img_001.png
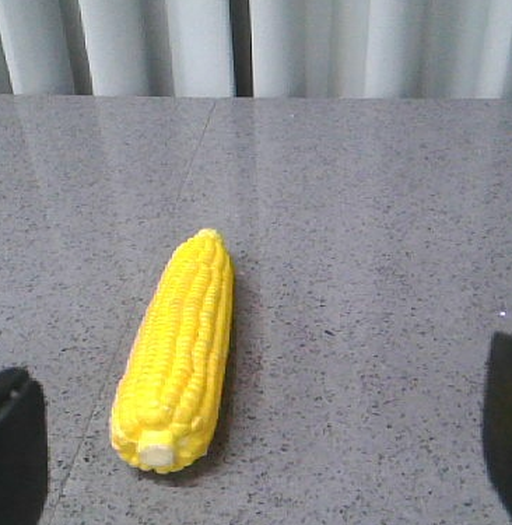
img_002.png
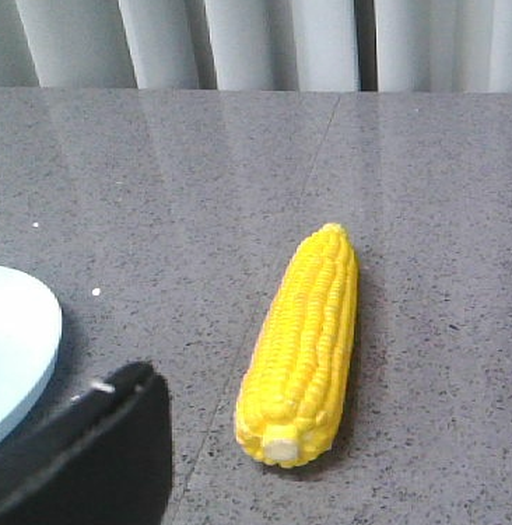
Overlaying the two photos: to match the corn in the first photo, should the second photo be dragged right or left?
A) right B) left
B) left
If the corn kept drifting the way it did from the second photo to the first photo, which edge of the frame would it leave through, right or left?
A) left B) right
A) left
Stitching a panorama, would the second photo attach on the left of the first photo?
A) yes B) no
A) yes
